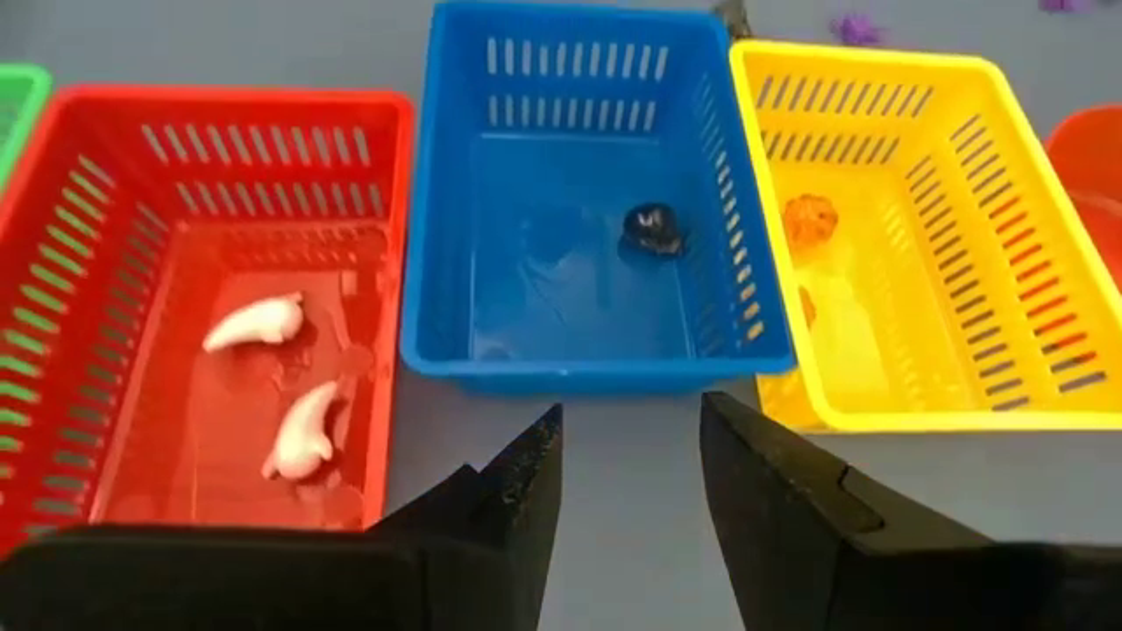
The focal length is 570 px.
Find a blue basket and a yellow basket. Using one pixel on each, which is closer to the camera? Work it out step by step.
Blue basket: at (582, 120), depth ≈ 25.6 cm
Yellow basket: at (959, 339), depth ≈ 22.7 cm
Comparison: 22.7 < 25.6
Answer: yellow basket
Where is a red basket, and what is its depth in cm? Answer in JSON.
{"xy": [204, 200], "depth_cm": 21.6}
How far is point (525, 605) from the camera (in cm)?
6.9
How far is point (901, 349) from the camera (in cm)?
22.8
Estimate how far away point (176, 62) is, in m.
0.263
